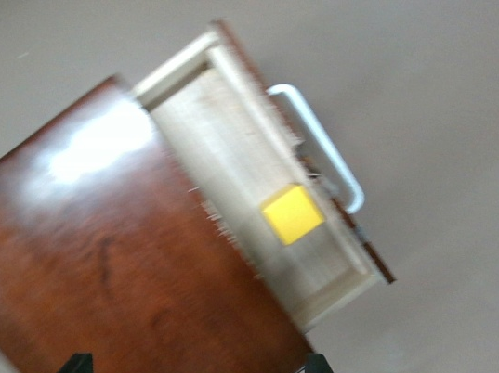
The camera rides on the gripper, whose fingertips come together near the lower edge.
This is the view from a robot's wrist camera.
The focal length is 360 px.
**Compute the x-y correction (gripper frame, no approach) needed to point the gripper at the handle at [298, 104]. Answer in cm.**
right: 10.2 centimetres, then up: 18.6 centimetres

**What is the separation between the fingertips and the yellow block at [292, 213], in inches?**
roughly 9.9 inches

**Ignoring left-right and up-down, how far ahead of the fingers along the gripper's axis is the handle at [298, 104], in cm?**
roughly 28.7 centimetres

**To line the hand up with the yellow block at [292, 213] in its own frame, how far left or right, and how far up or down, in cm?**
right: 8.5 centimetres, then up: 5.6 centimetres

